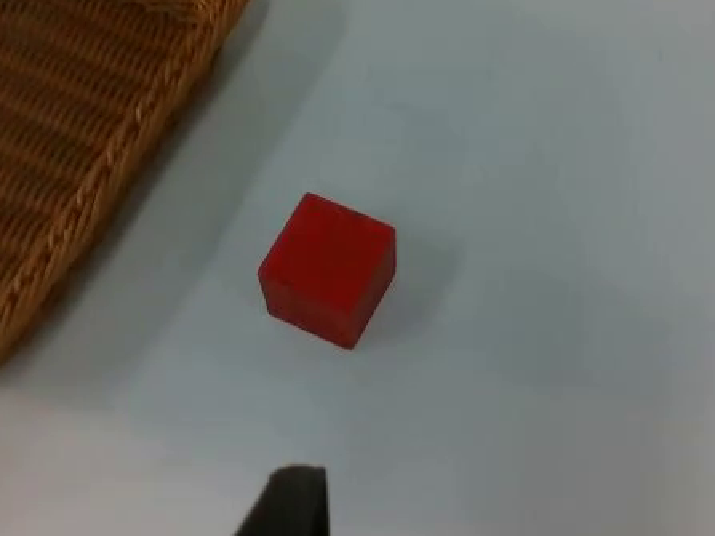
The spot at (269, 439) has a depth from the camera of 46.5 cm.
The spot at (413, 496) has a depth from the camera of 45.0 cm.
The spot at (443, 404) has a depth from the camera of 47.0 cm.
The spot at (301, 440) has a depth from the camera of 46.5 cm.
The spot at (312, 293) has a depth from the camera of 44.6 cm.
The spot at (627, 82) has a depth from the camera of 55.0 cm.
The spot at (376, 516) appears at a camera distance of 44.7 cm.
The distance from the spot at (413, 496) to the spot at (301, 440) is 5.9 cm.
